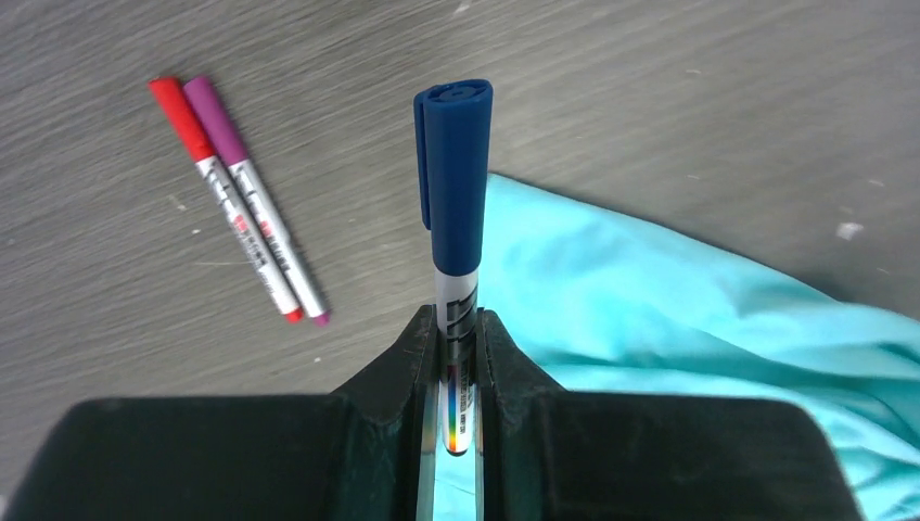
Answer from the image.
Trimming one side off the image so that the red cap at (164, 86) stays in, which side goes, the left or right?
Right.
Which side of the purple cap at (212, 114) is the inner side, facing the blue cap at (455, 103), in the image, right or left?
Right.
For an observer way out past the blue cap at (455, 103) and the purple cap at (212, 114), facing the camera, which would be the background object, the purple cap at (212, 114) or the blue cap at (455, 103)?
The blue cap.
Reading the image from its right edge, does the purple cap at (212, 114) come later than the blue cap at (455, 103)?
Yes.
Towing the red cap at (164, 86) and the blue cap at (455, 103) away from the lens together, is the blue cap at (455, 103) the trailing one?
Yes.
